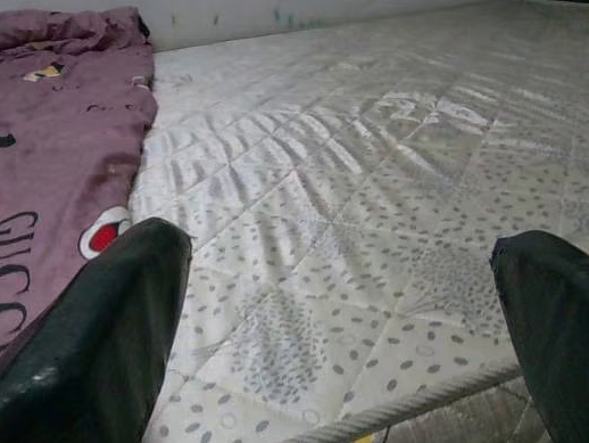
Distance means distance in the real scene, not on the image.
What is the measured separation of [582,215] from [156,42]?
1298 mm

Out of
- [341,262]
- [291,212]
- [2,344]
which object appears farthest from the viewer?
[291,212]

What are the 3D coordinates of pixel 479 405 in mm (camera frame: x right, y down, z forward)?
(111, 110, 273)

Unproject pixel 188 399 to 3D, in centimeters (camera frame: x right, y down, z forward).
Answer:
(-6.7, 11.2, 29.4)

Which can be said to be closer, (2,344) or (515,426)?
(515,426)

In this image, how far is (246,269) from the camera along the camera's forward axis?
40.8 centimetres

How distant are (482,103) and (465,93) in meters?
0.050

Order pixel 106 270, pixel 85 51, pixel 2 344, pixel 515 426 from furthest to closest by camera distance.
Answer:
pixel 85 51
pixel 2 344
pixel 515 426
pixel 106 270

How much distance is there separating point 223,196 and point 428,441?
348mm

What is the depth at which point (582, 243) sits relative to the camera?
38.1cm

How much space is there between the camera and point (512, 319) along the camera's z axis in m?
0.095

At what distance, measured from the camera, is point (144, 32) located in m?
1.325

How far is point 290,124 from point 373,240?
34.5 cm

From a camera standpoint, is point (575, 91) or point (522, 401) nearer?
point (522, 401)

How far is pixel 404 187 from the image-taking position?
50.0 centimetres

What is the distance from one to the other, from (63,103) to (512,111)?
775 mm

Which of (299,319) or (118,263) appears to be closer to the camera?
(118,263)

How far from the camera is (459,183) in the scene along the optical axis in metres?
0.493

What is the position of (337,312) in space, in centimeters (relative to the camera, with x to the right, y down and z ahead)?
(3.2, 6.8, 34.7)

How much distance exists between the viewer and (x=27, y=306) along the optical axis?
1.162 feet

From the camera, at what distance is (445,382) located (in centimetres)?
28.1

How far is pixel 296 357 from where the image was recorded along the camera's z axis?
12.37 inches

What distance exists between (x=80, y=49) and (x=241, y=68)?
48.3 centimetres
